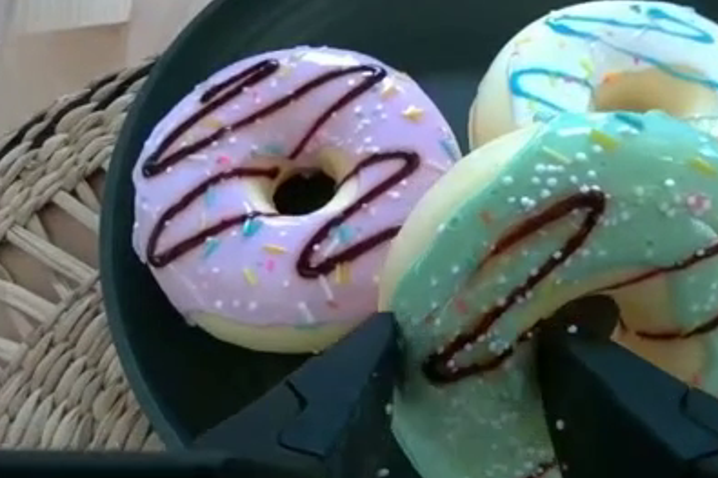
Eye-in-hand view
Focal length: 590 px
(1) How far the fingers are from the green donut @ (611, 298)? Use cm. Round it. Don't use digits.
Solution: Three centimetres
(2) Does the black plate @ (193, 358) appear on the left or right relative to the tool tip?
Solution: Left
